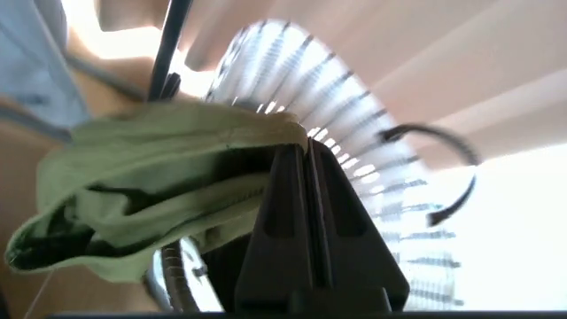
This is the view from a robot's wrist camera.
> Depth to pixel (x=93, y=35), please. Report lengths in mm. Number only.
669
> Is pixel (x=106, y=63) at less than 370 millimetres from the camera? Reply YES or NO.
NO.
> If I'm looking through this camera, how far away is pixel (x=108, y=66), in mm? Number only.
687
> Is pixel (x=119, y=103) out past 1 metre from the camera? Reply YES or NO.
NO.
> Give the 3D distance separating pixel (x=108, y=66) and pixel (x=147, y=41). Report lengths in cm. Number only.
11.5
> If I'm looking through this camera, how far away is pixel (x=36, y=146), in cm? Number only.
55.9
